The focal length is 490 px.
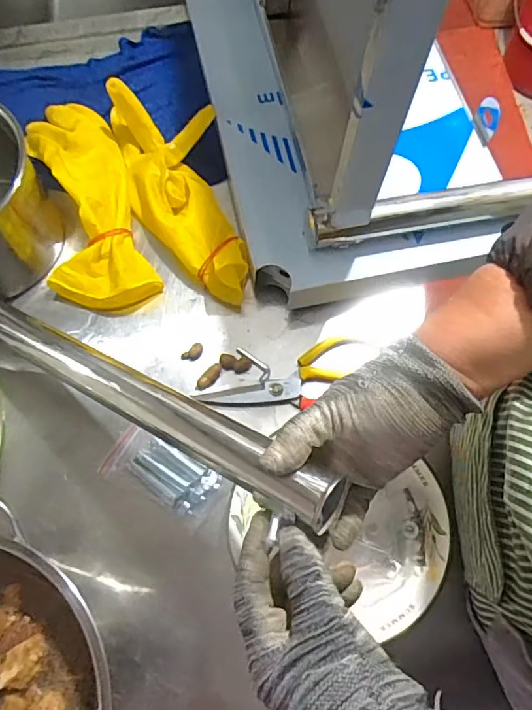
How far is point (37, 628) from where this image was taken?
0.401m

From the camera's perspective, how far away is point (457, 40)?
5.672 feet

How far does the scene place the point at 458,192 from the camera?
1.556ft

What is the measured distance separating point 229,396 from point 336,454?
161 mm

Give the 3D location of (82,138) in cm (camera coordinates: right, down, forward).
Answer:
(-20.2, -23.7, 54.2)

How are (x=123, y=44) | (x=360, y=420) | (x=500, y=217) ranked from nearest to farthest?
(x=360, y=420) → (x=500, y=217) → (x=123, y=44)

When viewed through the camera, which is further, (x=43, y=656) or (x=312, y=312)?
(x=312, y=312)

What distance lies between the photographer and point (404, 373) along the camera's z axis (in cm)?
30.3

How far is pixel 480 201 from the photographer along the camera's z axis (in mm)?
473

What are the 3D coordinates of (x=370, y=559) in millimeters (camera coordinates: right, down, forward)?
(87, 171, 414)

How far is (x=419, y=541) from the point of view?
41.5 centimetres

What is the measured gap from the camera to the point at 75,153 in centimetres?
52.6

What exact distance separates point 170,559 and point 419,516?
220mm

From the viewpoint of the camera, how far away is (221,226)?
1.744 ft

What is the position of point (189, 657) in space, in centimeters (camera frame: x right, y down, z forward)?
(-6.2, 24.7, 40.3)

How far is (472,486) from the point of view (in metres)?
0.349

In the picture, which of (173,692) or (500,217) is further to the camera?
(500,217)

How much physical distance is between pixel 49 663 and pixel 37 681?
0.044ft

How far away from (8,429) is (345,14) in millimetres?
630

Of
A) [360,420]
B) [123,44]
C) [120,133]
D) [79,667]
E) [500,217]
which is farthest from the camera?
[123,44]

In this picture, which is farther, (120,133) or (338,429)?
(120,133)

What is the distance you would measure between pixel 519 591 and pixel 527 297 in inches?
6.83

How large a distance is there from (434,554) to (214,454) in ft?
0.685
